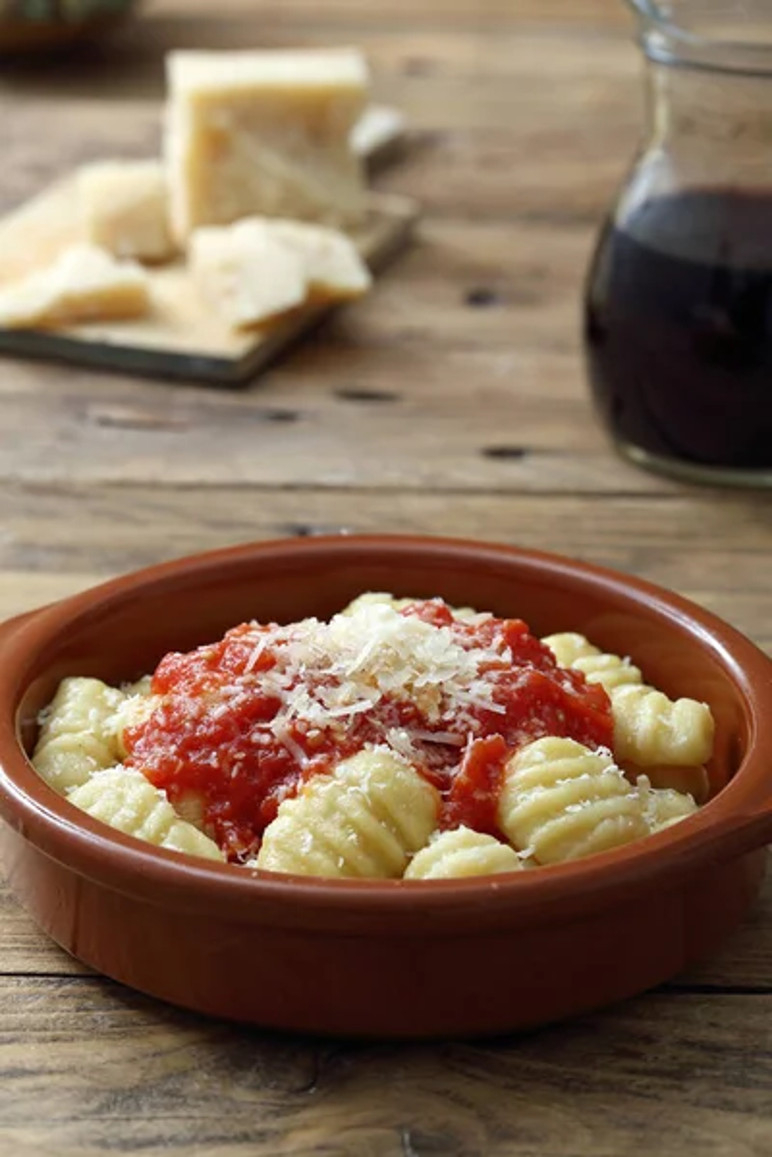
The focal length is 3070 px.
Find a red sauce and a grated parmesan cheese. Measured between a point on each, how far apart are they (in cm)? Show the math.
Red sauce: pixel (276, 762), depth ≈ 64.7 cm
Grated parmesan cheese: pixel (375, 675), depth ≈ 65.4 cm
Difference in the image plane ≈ 2.7 cm
Depth difference = 65.4 - 64.7 = 0.7 cm
Straight-line distance = √(difference in the image plane² + depth difference²) = √(2.7² + 0.7²) = 2.8 cm
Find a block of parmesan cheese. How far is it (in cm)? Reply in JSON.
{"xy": [263, 135], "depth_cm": 107.6}
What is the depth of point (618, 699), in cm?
68.1
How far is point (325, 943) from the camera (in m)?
0.59
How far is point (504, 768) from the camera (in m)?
0.64
